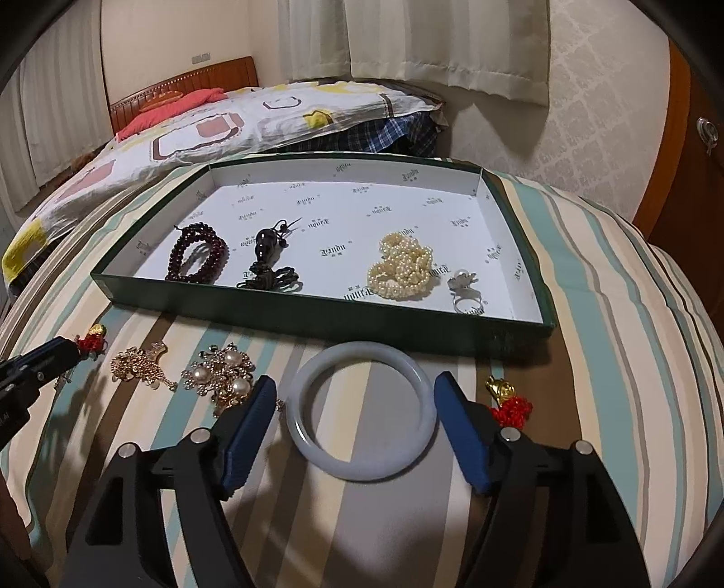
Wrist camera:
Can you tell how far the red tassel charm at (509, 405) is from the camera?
11.5 cm
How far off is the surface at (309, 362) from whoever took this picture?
13.7 cm
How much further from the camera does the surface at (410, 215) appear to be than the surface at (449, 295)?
6.5 cm
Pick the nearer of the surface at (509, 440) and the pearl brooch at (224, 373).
The surface at (509, 440)
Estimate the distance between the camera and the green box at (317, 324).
14.3 cm
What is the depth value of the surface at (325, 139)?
67.0 cm
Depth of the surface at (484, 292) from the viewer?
17.4 cm
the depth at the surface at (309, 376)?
13.3 cm
